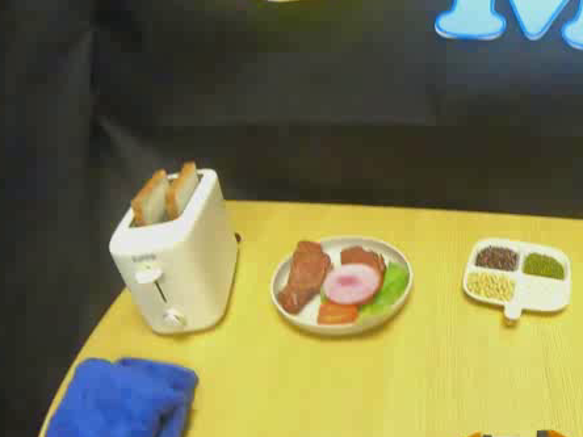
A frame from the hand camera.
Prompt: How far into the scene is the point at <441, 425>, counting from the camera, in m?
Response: 0.367 m

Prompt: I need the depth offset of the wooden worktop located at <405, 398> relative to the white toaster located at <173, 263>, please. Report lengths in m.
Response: -0.088 m

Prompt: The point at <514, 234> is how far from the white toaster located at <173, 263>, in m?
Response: 0.573 m

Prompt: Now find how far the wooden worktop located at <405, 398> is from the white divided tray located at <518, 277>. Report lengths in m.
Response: 0.285 m

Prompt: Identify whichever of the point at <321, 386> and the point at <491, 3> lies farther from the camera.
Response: The point at <491, 3>

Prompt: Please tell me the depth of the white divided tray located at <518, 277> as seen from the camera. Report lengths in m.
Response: 0.544 m

